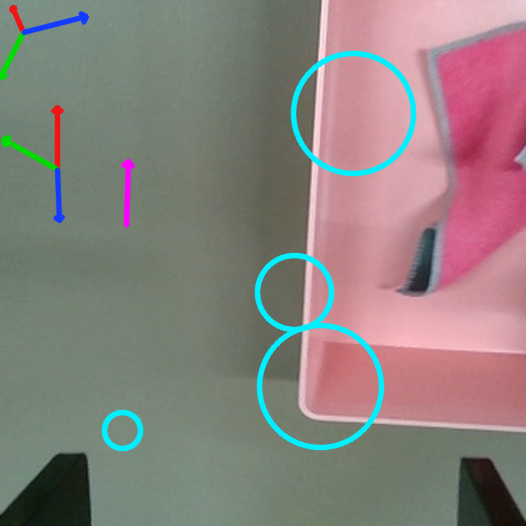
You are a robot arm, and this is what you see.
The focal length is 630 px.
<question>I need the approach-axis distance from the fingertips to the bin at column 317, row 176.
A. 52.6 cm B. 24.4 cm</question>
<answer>B. 24.4 cm</answer>
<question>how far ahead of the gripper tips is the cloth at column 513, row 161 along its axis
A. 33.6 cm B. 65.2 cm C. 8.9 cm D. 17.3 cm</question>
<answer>A. 33.6 cm</answer>
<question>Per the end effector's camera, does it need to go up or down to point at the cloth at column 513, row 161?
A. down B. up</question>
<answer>B. up</answer>
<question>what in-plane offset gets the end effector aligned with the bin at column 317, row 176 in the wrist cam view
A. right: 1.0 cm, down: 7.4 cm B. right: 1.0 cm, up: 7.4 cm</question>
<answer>B. right: 1.0 cm, up: 7.4 cm</answer>
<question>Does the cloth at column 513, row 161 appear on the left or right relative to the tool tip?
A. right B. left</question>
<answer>A. right</answer>
